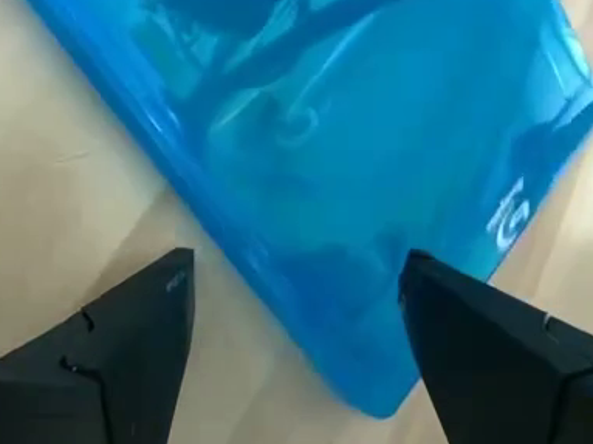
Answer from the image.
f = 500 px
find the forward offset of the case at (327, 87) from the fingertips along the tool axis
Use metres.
I'd say 0.028 m.
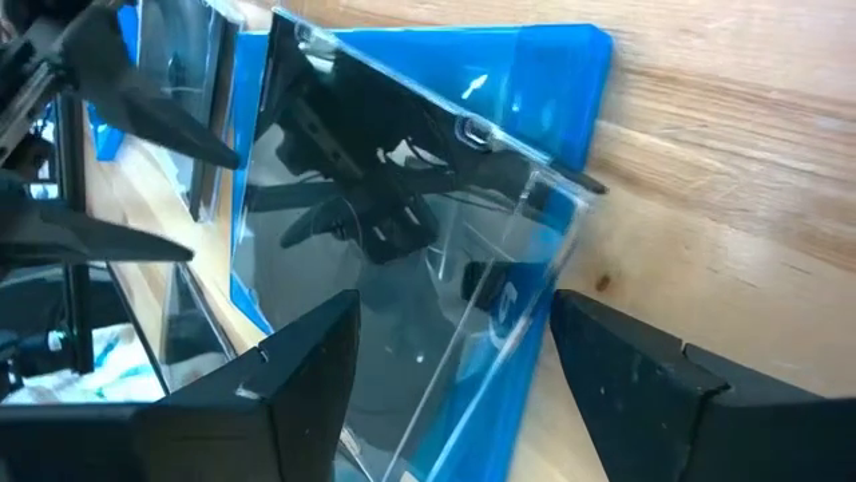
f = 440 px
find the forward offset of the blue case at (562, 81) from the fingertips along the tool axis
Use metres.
I'd say 0.012 m.
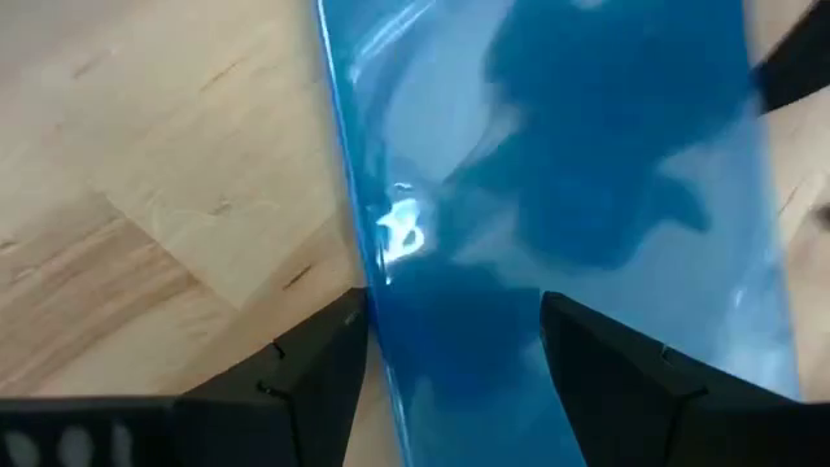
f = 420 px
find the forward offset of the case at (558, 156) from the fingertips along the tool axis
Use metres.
I'd say 0.031 m.
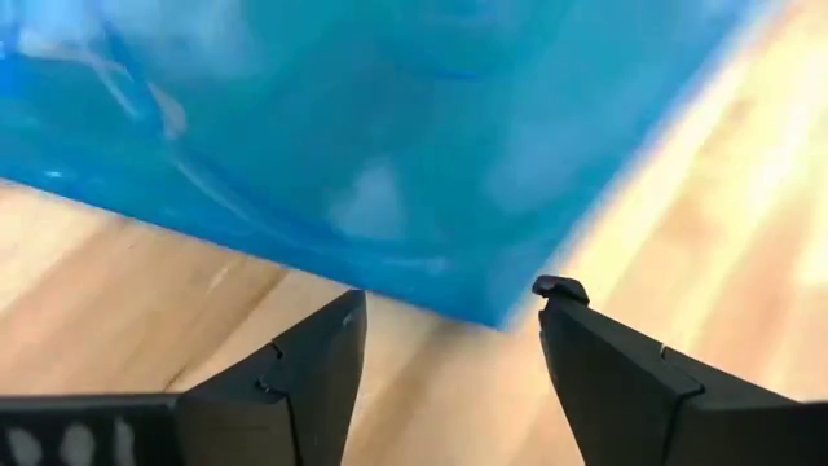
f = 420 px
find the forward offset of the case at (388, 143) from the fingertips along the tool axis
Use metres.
I'd say 0.038 m.
